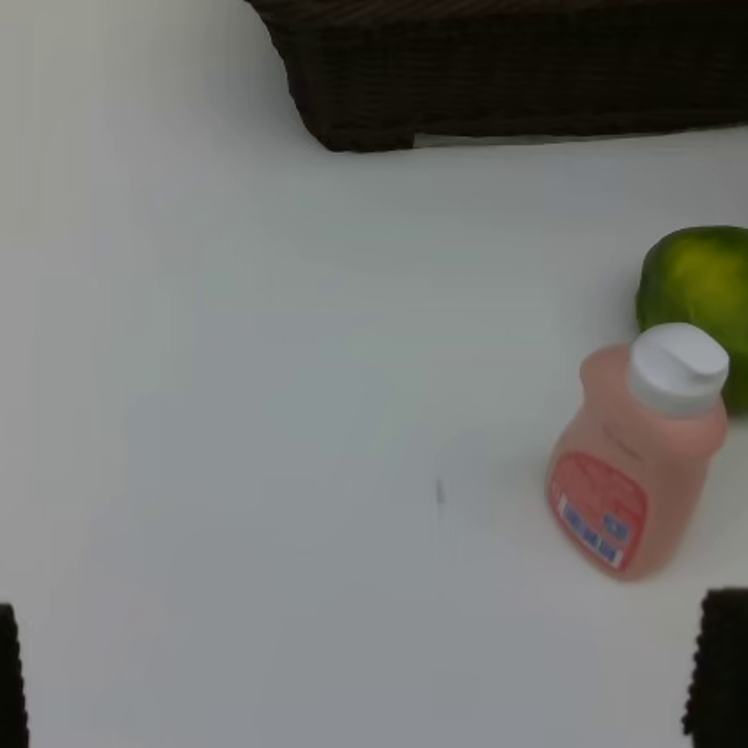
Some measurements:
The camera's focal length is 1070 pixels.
Is the pink bottle near (633, 461) on the gripper's right or left side?
=> Right
How far forward, along the gripper's axis, is the pink bottle near (633, 461) from the tips of the jaws in m?
=> ~0.201 m
